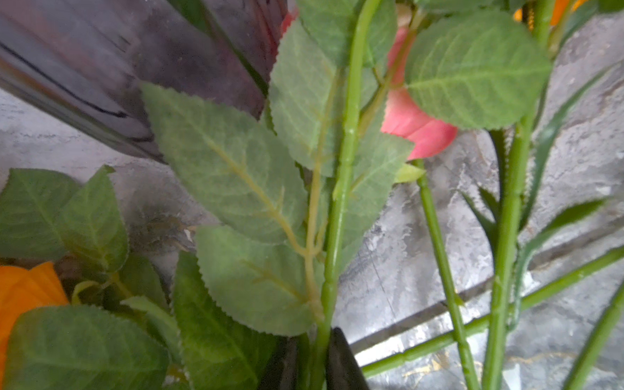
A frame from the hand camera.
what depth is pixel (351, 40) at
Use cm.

7.5 centimeters

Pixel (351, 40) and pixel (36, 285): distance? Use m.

0.153 meters

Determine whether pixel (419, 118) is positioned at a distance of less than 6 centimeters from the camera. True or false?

False

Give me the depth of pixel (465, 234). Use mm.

122 millimeters

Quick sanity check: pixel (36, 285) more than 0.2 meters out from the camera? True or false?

False

